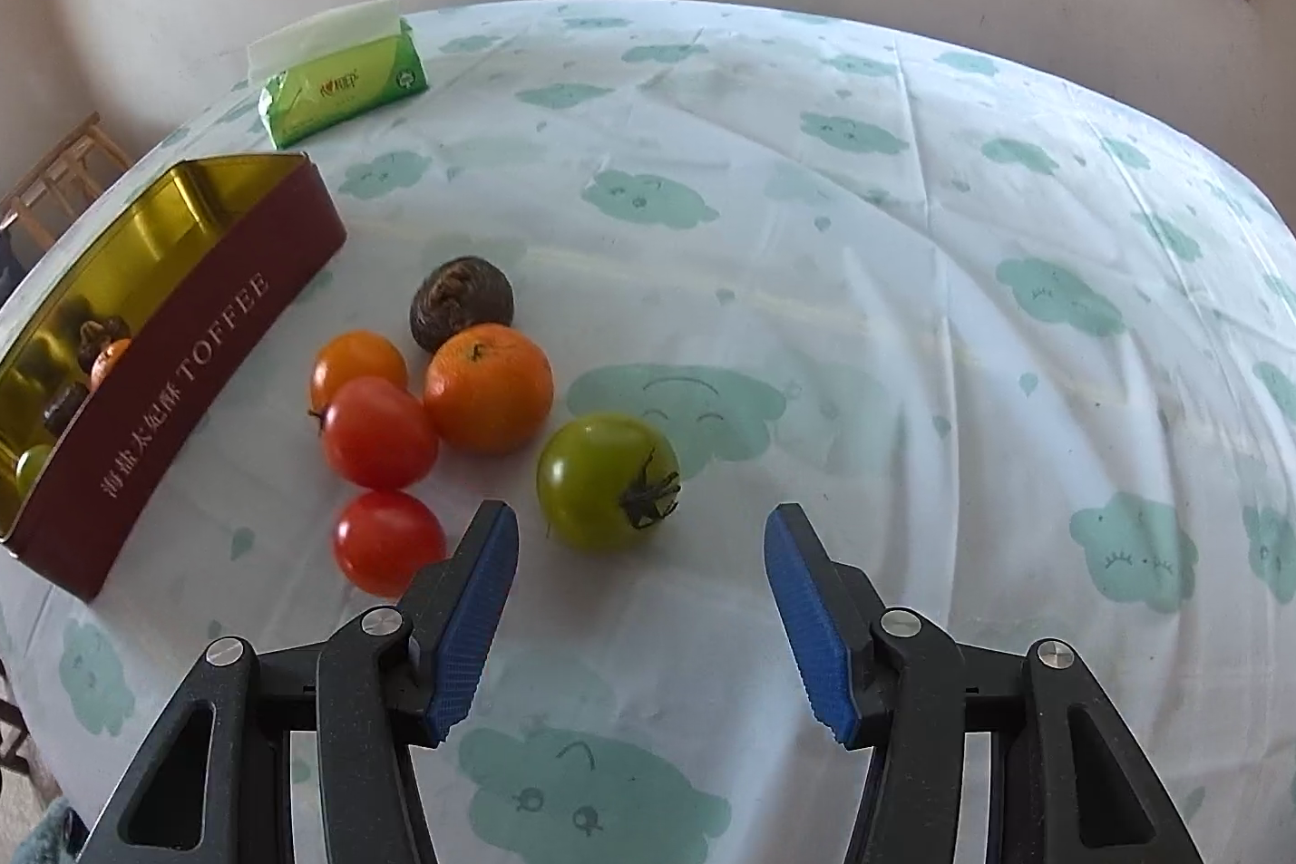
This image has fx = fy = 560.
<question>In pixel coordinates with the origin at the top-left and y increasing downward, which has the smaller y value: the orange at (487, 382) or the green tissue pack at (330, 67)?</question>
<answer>The green tissue pack.</answer>
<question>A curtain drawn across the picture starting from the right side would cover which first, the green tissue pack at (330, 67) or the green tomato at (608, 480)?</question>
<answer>The green tomato.</answer>
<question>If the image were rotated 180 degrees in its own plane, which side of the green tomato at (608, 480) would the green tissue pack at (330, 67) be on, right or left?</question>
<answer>Right.</answer>
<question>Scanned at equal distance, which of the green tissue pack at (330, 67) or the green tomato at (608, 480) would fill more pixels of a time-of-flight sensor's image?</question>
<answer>The green tissue pack.</answer>
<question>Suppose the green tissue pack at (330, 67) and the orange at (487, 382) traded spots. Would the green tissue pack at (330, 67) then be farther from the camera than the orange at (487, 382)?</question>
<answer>No.</answer>
